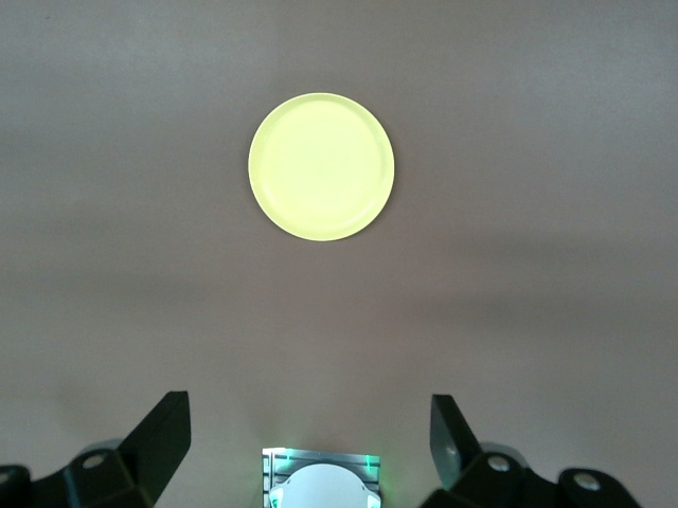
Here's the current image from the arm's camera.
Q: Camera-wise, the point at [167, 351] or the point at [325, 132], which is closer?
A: the point at [325, 132]
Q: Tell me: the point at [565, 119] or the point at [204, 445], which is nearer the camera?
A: the point at [565, 119]
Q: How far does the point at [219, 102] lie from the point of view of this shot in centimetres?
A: 51.7 cm
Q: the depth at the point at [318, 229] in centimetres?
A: 55.2 cm
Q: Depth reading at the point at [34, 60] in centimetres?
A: 51.1 cm
